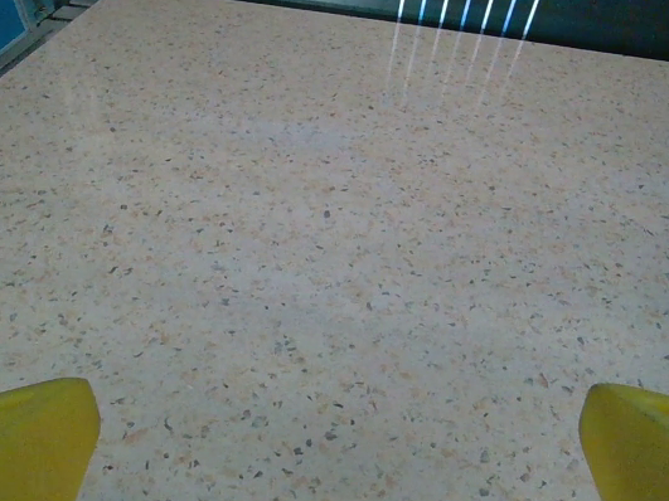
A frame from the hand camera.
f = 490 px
Length of the straight line joining the point at (59, 340) and the point at (122, 132) (mm)? No need to be exact.
approximately 136 mm

Length of the straight line joining the point at (407, 310) and the point at (421, 473) (mm)? No need to be exact.
approximately 66 mm

Length of the straight line joining the point at (170, 432) and the point at (315, 346) (mm)? No need to be exact.
approximately 60 mm

Would the point at (59, 340) be more than 300 mm from the camera in this shot? Return a boolean.
false

Tell me the distance from the camera to the point at (407, 310). Report lengths in mm. No need to be exact.
approximately 210 mm

